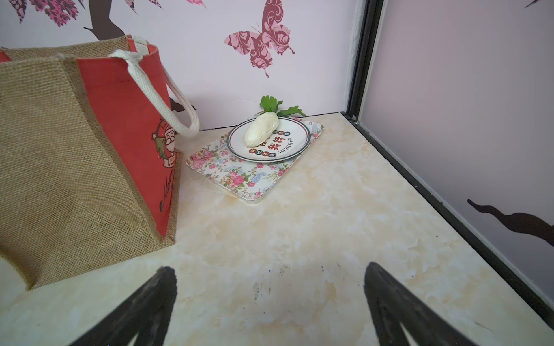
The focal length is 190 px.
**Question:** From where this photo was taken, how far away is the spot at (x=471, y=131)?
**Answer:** 32.8 cm

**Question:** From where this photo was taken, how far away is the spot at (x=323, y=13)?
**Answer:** 52.1 cm

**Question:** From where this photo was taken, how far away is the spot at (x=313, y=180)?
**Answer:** 39.0 cm

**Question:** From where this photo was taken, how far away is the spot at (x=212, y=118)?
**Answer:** 60.9 cm

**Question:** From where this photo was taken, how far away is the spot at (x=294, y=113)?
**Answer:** 56.6 cm

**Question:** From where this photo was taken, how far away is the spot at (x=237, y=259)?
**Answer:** 27.7 cm

